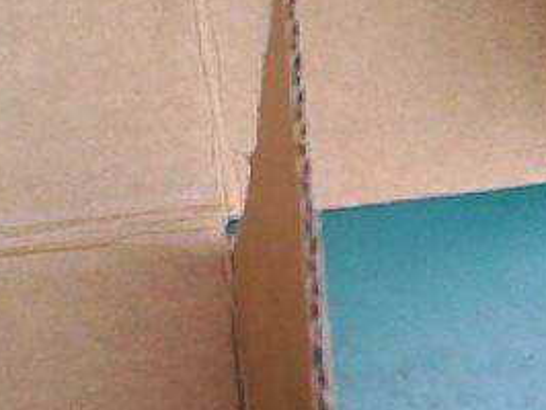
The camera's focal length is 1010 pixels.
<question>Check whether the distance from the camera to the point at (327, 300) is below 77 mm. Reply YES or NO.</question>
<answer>NO.</answer>
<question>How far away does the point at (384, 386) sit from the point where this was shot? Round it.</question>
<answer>Roughly 7 in from the viewpoint.</answer>
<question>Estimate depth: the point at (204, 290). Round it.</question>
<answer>About 7 in.</answer>
